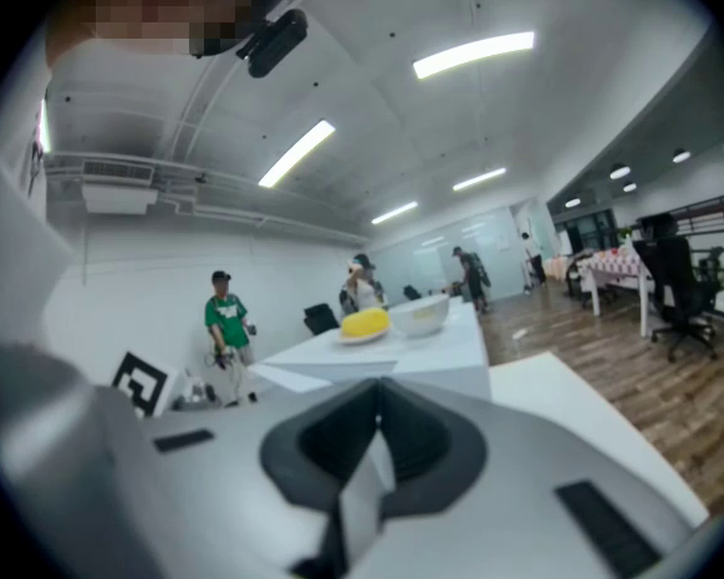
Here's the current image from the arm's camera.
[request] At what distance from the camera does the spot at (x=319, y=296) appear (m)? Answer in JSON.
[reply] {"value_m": 4.36}
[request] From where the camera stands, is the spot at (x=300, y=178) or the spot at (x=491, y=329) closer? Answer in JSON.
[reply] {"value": "spot at (x=491, y=329)"}
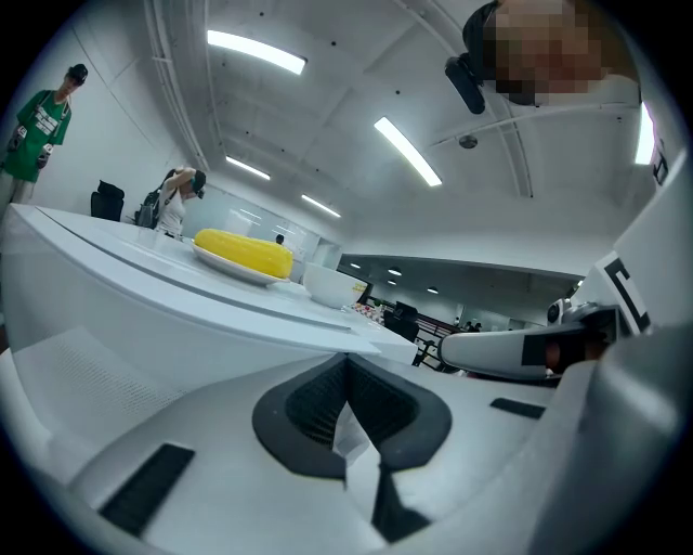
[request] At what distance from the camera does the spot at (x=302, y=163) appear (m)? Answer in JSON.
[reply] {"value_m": 3.96}
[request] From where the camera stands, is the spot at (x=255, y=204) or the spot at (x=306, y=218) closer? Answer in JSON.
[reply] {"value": "spot at (x=255, y=204)"}
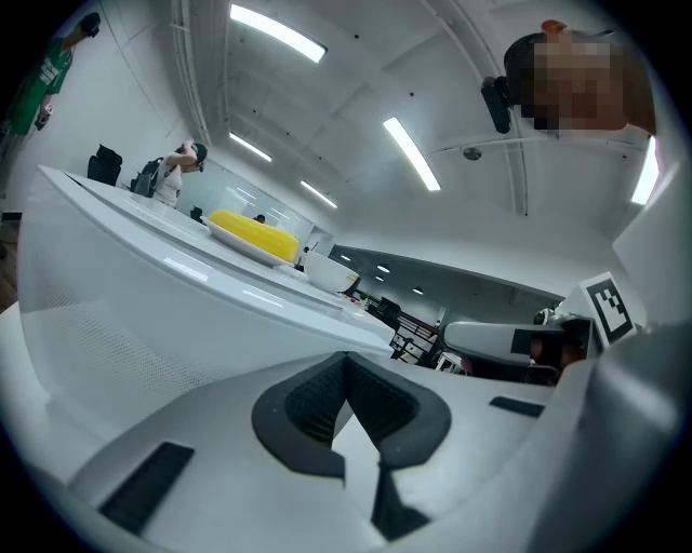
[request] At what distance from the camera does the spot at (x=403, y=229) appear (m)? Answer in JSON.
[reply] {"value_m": 3.77}
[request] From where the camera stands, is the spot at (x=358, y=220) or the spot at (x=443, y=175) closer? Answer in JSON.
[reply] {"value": "spot at (x=443, y=175)"}
